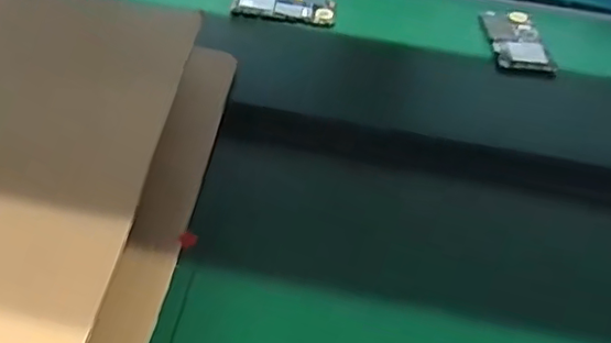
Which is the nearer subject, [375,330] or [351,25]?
[375,330]

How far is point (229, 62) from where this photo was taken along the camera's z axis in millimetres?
655

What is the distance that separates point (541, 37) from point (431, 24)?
0.13m

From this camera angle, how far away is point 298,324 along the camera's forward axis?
47.7cm

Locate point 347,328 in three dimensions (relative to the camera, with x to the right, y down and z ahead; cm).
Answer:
(3.1, 11.8, 47.7)

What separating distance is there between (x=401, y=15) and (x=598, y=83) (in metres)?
0.23

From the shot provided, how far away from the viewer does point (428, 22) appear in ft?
2.62

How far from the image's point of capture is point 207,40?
0.75 m

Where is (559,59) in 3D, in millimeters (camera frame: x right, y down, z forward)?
(290, -127, 779)

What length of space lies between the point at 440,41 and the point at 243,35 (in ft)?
0.76

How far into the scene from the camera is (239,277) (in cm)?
49.1

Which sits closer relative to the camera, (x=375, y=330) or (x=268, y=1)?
(x=375, y=330)

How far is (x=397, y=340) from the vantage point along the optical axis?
0.47 m

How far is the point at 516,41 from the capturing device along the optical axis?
78.4 cm

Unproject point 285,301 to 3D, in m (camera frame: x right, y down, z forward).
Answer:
(-0.016, 0.101, 0.485)

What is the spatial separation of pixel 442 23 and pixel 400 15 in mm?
50

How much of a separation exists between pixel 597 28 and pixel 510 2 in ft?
0.35

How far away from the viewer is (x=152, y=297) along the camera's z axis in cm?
45.9

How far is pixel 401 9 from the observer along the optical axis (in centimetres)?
81.2

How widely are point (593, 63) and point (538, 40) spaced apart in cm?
6.5
